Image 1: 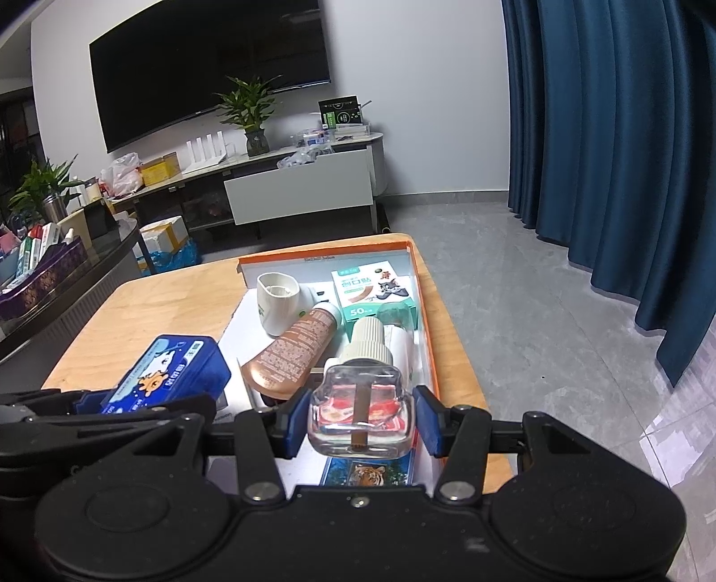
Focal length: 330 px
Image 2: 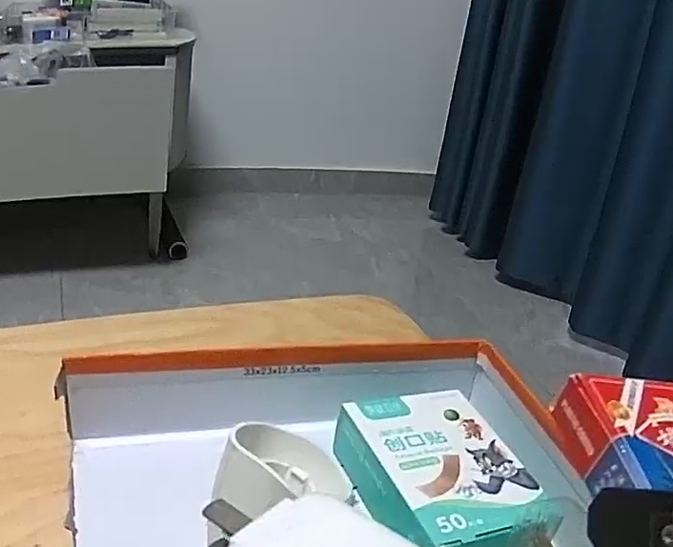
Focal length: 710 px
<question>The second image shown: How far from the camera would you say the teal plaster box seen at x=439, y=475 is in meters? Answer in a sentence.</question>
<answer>From the lens, the teal plaster box seen at x=439, y=475 is about 0.29 metres away.</answer>
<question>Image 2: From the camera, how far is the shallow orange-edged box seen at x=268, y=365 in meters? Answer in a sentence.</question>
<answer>The shallow orange-edged box seen at x=268, y=365 is at a depth of 0.34 metres.</answer>
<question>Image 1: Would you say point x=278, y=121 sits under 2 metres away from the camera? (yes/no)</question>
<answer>Yes.</answer>
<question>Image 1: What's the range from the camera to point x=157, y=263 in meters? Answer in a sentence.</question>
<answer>The depth at point x=157, y=263 is 1.18 metres.</answer>
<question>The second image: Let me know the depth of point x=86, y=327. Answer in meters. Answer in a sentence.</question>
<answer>Point x=86, y=327 lies at roughly 0.43 metres from the camera.</answer>
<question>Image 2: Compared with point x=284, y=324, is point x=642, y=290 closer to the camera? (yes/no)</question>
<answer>No.</answer>
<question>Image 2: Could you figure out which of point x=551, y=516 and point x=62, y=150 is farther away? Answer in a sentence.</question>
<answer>From the camera's viewpoint, the farther of point x=551, y=516 and point x=62, y=150 is point x=62, y=150.</answer>
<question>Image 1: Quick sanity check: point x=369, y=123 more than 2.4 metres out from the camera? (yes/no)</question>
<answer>No.</answer>
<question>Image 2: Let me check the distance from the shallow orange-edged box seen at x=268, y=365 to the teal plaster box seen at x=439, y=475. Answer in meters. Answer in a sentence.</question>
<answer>The direct distance between the shallow orange-edged box seen at x=268, y=365 and the teal plaster box seen at x=439, y=475 works out to 0.10 metres.</answer>
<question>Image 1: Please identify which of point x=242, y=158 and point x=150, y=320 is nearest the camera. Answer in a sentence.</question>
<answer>Checking point x=242, y=158 against point x=150, y=320, the one with less depth is point x=150, y=320.</answer>
